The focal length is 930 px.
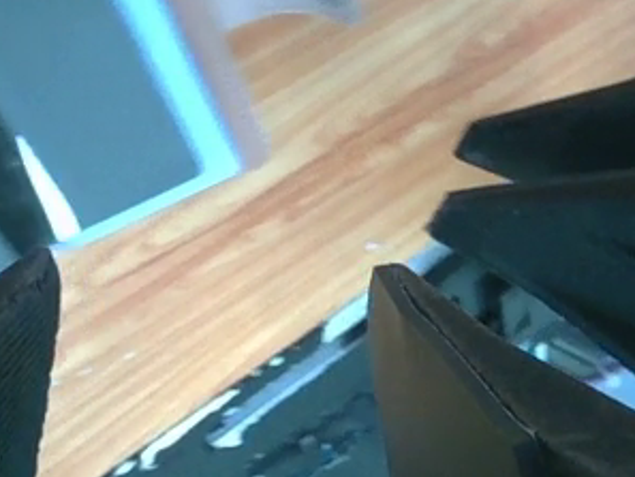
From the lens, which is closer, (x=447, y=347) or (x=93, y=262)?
(x=447, y=347)

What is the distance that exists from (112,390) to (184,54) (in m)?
0.13

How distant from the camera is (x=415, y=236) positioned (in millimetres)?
396

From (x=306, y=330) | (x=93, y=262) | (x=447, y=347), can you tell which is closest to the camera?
(x=447, y=347)

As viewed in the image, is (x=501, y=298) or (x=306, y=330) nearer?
(x=306, y=330)

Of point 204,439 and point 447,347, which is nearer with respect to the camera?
point 447,347

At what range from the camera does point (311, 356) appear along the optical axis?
1.247ft

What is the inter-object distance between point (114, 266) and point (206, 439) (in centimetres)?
9.1

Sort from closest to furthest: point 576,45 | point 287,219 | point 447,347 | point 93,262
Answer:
point 447,347 < point 93,262 < point 287,219 < point 576,45

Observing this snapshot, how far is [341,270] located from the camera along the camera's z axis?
0.37 m

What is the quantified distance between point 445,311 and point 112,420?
0.23 metres

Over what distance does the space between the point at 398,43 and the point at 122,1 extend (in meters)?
0.14

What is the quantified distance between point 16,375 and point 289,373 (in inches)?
10.33

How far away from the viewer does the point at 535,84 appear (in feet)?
1.35

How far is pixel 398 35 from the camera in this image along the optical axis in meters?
0.35

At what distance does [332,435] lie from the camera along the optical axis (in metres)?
0.40

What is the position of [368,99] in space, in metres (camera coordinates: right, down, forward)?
(0.018, -0.053, 0.351)

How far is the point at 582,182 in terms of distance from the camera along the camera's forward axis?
196mm

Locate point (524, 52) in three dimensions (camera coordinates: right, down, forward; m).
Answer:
(0.087, -0.080, 0.401)

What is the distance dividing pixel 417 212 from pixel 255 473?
126mm

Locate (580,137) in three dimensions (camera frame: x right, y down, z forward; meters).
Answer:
(0.060, -0.024, 0.220)

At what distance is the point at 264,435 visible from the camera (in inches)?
14.88

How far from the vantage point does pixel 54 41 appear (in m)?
0.23
